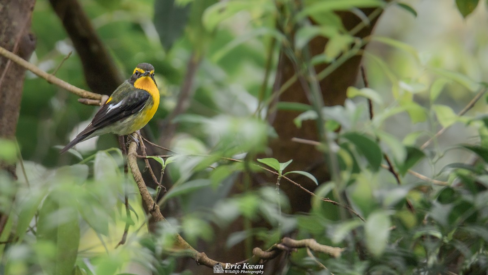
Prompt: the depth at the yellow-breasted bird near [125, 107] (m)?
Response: 0.655 m.

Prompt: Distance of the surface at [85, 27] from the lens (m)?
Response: 0.799 m.

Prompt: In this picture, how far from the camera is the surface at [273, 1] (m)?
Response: 0.575 m.

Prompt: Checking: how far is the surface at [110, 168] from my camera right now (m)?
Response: 0.582 m.

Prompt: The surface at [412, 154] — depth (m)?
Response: 0.670 m.

